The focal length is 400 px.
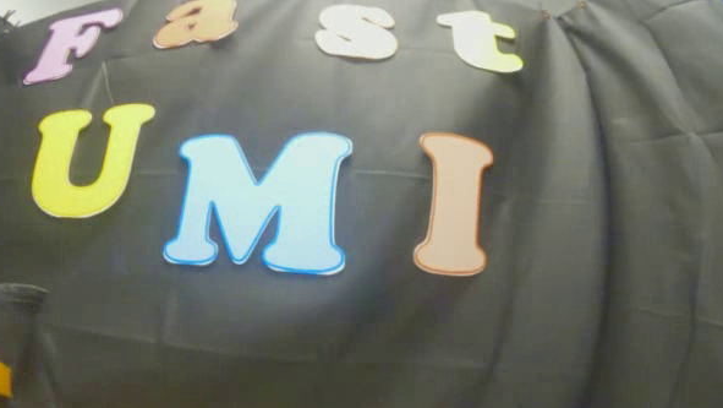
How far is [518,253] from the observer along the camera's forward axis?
708 millimetres

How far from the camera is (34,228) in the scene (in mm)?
704

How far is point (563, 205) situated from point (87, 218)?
37.84 inches

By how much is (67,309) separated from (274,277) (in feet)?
1.52

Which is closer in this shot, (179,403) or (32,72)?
(179,403)

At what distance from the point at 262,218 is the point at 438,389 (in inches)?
18.33

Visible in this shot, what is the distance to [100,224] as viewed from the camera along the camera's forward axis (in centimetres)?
71.3

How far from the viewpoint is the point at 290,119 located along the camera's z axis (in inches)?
30.60

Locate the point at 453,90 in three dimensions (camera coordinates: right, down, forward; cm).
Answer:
(19.6, -27.8, 80.5)

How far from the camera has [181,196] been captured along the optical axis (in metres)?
0.73

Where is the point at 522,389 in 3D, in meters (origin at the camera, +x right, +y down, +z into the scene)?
(0.317, 0.346, 0.632)

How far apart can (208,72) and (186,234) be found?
1.385ft

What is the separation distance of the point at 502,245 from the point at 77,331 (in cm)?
86.3

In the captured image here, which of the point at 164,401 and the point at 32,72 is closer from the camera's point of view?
the point at 164,401

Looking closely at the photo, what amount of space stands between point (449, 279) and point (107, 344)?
0.68 m

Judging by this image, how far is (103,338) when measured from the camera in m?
0.64

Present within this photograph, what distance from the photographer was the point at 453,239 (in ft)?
2.30

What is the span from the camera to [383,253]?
0.69 meters

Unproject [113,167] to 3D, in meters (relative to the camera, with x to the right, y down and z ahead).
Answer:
(-0.511, -0.126, 0.757)

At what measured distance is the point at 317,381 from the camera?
24.83 inches
